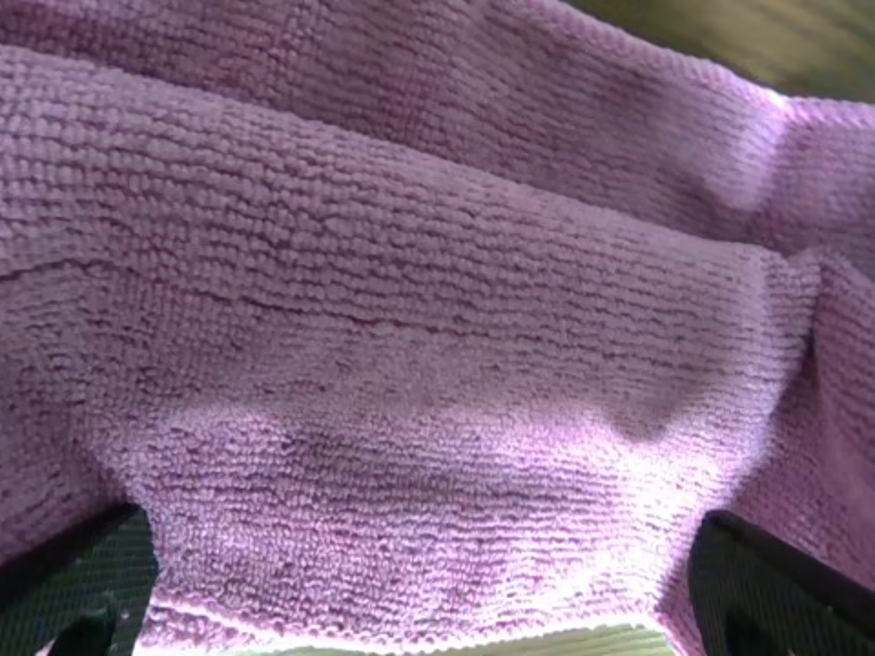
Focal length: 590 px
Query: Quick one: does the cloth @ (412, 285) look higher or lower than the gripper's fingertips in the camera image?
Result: higher
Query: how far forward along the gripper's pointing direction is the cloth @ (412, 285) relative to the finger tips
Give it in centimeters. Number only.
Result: 1.0
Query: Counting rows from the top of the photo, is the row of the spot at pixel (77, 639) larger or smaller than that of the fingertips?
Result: larger
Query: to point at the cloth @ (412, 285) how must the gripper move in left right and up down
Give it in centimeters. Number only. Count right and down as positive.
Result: +0.1, -4.0
